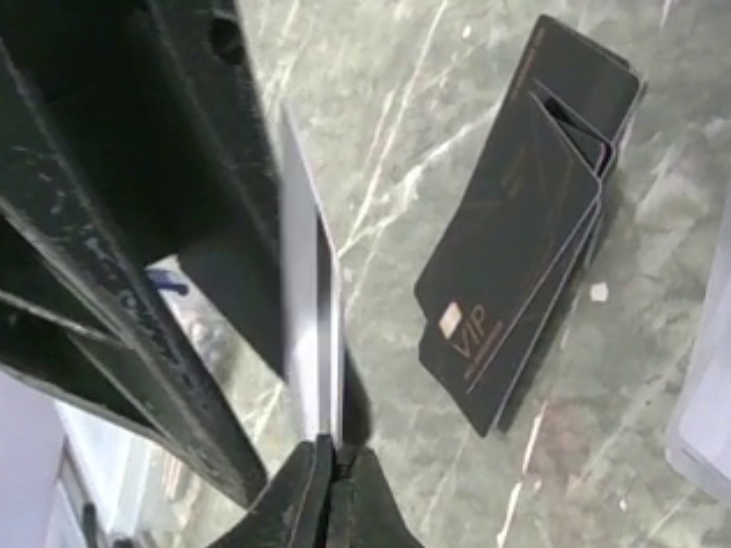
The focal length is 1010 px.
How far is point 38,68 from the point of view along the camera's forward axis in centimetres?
19.8

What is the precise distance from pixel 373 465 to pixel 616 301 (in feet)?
0.54

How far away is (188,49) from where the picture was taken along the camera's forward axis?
0.629ft

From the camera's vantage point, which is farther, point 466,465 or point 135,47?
point 466,465

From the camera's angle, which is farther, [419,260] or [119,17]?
[419,260]

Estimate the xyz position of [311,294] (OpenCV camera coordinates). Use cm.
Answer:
(-1.0, 0.4, 18.8)

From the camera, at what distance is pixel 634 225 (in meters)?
0.28

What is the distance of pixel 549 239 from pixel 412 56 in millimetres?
133

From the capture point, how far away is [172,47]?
0.19 meters

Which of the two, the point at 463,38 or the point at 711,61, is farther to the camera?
the point at 463,38

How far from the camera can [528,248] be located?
310 millimetres

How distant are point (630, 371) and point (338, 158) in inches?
8.28

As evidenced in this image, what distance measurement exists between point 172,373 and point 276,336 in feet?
0.10

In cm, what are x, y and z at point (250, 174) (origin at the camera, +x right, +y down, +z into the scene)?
(-2.2, -1.9, 19.3)

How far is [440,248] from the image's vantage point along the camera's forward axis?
35.3 cm

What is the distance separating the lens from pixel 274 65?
53.2 cm

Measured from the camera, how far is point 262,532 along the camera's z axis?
0.339ft

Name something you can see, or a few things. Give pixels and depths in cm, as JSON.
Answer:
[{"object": "card", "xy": [308, 287], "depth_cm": 18.9}]
